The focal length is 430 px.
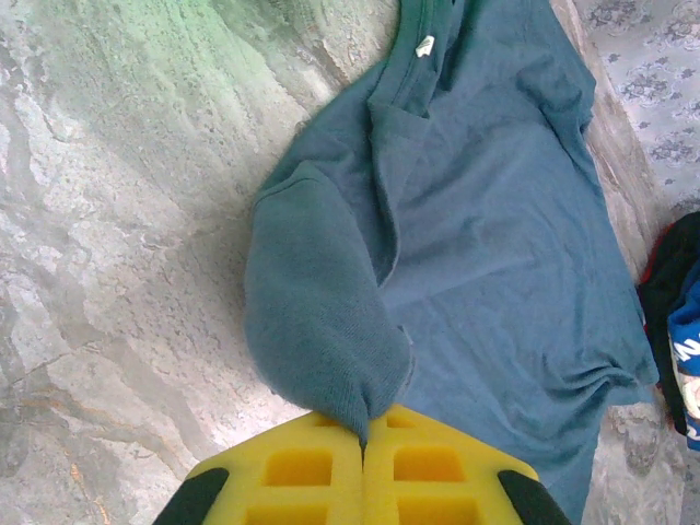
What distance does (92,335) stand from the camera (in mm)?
198

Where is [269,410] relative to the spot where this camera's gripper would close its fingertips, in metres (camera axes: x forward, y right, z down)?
(0.156, -0.051, 0.051)

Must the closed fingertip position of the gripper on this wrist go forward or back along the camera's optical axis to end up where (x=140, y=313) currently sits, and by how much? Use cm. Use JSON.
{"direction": "forward", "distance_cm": 11.8}

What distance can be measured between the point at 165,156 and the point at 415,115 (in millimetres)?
161

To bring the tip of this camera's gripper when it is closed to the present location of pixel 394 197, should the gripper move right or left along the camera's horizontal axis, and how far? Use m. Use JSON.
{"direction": "right", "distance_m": 0.024}

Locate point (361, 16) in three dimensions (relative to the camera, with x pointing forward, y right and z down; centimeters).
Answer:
(31.0, 0.4, -17.9)

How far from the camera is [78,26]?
0.201m

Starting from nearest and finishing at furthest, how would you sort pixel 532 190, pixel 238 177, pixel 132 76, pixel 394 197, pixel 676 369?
1. pixel 132 76
2. pixel 238 177
3. pixel 394 197
4. pixel 532 190
5. pixel 676 369

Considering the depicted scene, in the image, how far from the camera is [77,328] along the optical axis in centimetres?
19.4

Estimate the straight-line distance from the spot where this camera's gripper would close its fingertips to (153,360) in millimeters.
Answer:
158

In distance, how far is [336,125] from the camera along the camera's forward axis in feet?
0.927

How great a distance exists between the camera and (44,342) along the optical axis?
7.35 inches

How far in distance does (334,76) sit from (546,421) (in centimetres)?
37.6

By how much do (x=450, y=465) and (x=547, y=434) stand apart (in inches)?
16.51

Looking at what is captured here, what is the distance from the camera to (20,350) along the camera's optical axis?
18.1cm

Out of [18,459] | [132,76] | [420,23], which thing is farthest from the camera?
[420,23]

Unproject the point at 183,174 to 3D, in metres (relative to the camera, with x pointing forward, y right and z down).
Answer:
(0.227, -0.092, -0.047)

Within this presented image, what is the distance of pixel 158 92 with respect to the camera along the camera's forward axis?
0.726 feet

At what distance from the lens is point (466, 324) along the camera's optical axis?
362mm

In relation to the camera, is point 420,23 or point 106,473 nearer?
point 106,473

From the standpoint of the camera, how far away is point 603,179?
545 millimetres

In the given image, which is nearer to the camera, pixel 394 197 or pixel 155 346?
pixel 155 346

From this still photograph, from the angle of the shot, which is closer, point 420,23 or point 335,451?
point 335,451

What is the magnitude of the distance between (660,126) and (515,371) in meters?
0.449

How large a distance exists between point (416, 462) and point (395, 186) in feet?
0.750

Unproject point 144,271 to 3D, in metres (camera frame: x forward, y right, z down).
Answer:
(0.213, -0.105, 0.004)

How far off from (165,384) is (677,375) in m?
0.624
